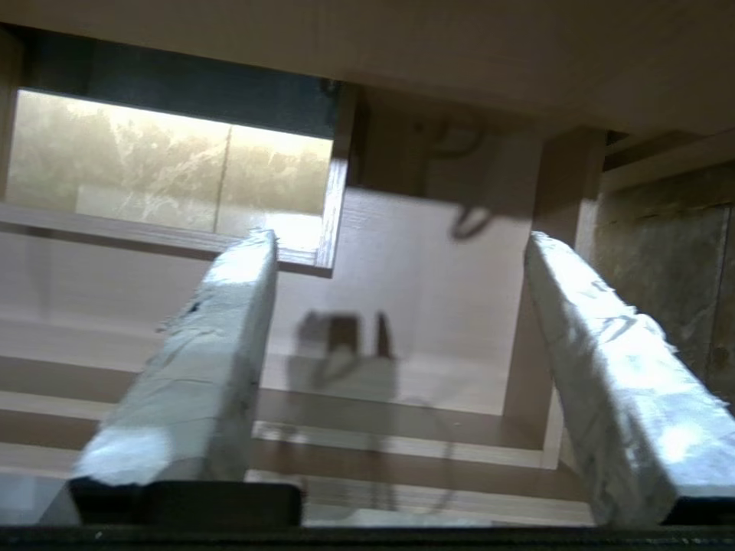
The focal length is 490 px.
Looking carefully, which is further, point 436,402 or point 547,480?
point 436,402

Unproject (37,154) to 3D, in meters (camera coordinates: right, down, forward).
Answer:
(-0.351, -0.129, 0.513)

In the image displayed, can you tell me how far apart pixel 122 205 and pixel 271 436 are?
0.295 meters

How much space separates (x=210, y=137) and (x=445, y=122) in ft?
0.860

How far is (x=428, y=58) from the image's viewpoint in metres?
0.312

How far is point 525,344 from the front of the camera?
548mm

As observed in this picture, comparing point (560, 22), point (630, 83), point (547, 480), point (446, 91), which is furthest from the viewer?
point (547, 480)

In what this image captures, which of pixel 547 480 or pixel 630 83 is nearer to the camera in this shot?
pixel 630 83

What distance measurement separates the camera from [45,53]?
0.496 m

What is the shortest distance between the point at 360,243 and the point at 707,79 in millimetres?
344

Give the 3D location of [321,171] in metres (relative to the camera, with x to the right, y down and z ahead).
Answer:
(-0.052, -0.118, 0.550)

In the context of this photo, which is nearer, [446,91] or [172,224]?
[446,91]

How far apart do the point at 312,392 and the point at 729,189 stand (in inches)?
17.45

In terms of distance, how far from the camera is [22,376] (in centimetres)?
46.5

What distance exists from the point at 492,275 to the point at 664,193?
0.639ft

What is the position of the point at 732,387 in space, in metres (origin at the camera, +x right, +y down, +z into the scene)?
(0.296, 0.091, 0.396)

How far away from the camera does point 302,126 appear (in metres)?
0.542

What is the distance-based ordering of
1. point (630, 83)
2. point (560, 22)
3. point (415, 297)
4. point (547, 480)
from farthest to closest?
1. point (415, 297)
2. point (547, 480)
3. point (630, 83)
4. point (560, 22)

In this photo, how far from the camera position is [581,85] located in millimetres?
319

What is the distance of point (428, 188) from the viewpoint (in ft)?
1.827

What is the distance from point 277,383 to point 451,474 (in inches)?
8.34

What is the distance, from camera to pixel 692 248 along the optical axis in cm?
46.0

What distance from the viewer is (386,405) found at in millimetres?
550
